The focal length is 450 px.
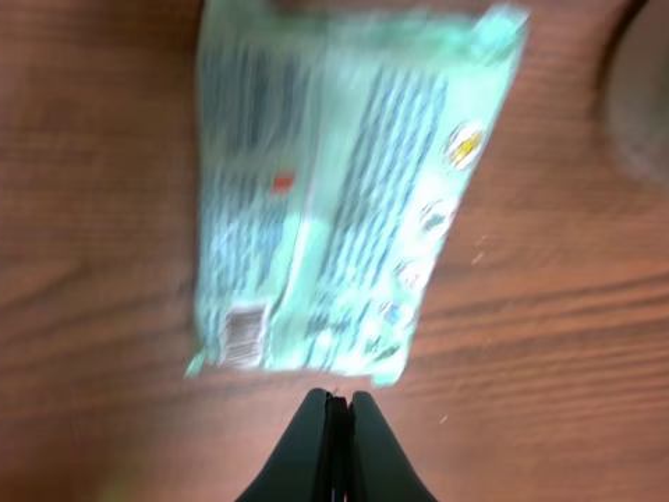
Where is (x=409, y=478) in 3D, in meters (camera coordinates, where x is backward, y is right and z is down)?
(-0.060, 0.010, 0.030)

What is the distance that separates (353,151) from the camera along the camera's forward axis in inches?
4.75

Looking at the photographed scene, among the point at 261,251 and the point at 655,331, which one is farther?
the point at 655,331

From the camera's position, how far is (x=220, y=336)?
0.16m

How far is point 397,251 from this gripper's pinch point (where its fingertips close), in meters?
0.06

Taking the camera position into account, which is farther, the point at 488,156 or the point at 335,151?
the point at 488,156

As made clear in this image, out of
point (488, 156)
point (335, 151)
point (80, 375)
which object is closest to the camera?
point (335, 151)

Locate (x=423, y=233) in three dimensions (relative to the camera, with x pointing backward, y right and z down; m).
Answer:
(-0.137, 0.027, -0.005)

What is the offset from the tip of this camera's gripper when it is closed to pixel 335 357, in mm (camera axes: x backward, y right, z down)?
(-69, 0, 5)

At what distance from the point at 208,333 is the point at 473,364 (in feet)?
0.35

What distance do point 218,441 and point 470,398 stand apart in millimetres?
110

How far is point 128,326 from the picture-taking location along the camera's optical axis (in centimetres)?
15.9

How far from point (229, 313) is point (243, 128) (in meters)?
0.06

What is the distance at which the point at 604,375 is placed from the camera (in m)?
0.20

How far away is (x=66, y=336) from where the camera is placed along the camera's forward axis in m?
0.16

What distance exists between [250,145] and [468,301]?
9.8cm

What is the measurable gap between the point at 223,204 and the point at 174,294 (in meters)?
0.04

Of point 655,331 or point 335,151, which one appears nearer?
point 335,151

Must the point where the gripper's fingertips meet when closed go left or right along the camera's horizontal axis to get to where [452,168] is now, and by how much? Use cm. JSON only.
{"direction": "right", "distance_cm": 3.3}

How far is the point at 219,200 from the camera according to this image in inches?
5.23

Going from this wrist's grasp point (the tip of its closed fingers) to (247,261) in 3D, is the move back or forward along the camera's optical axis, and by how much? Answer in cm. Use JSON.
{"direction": "forward", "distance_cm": 4.6}

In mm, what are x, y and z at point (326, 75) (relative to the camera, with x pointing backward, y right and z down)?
(-111, -2, -43)

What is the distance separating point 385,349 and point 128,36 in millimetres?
125

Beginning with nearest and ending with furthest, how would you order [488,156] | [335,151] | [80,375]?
1. [335,151]
2. [488,156]
3. [80,375]

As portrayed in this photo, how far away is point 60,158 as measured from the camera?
0.13 m

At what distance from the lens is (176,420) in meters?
0.18

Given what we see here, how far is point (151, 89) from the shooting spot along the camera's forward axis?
12.3 cm
